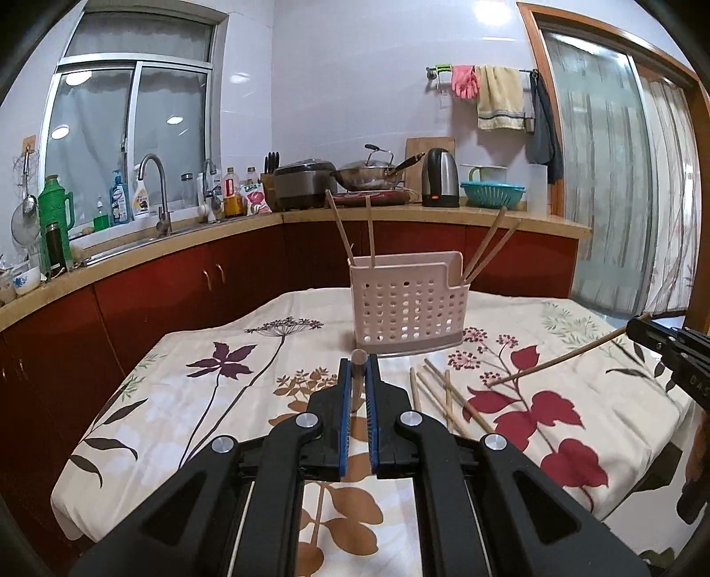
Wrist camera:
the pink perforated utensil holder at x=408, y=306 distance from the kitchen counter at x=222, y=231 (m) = 0.716
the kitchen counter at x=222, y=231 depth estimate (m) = 0.818
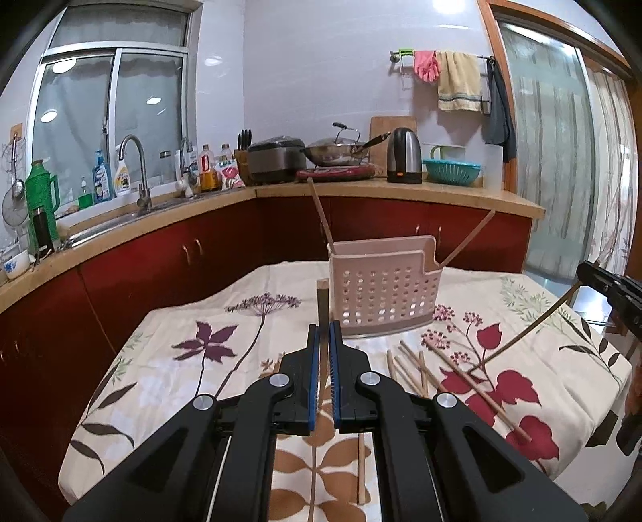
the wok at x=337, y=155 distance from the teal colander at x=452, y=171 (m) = 0.514
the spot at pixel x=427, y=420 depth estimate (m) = 0.058
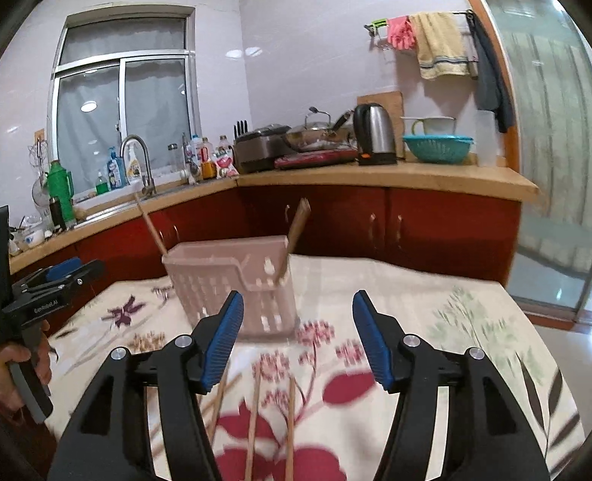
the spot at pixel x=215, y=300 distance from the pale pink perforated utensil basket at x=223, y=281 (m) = 0.041
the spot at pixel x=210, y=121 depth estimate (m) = 1.450
